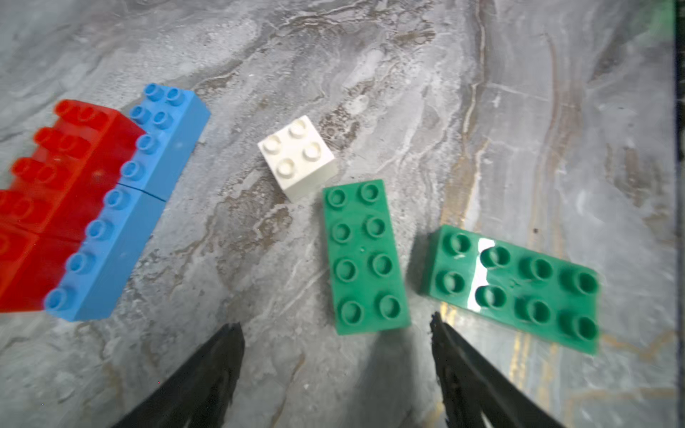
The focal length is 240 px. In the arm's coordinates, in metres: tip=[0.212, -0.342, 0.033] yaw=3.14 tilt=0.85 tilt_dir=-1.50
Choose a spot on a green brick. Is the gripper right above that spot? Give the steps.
Green brick: at (364, 255)
Spot straight below the gripper: (338, 337)
Error right in the picture ≈ 0.013 m
Error up in the picture ≈ 0.031 m
Picture right, in the arm's axes = (cos(yaw), sin(yaw)) = (cos(3.14), sin(3.14)) = (-1.000, 0.002)
Picture up, in the arm's axes = (-sin(yaw), cos(yaw)) = (-0.002, -1.000)
Move = error right × picture right + error up × picture up = 0.013 × (-1.000, 0.002) + 0.031 × (-0.002, -1.000) = (-0.013, -0.031) m
New position = tip + move = (0.212, -0.342) + (-0.013, -0.031) = (0.199, -0.373) m
Length of the move = √((-0.013)² + (-0.031)²) = 0.034 m
Lined up (within 0.02 m)? 0.034 ≥ 0.02, so no
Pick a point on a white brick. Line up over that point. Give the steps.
White brick: at (297, 157)
Spot straight below the gripper: (338, 337)
Error right in the picture ≈ -0.020 m
Error up in the picture ≈ 0.079 m
Picture right, in the arm's axes = (cos(yaw), sin(yaw)) = (cos(3.14), sin(3.14)) = (-1.000, 0.002)
Picture up, in the arm's axes = (-sin(yaw), cos(yaw)) = (-0.002, -1.000)
Move = error right × picture right + error up × picture up = -0.020 × (-1.000, 0.002) + 0.079 × (-0.002, -1.000) = (0.020, -0.079) m
New position = tip + move = (0.212, -0.342) + (0.020, -0.079) = (0.232, -0.421) m
Length of the move = √(0.020² + (-0.079)²) = 0.081 m
Lined up before moving (within 0.02 m)? 0.081 ≥ 0.02, so no
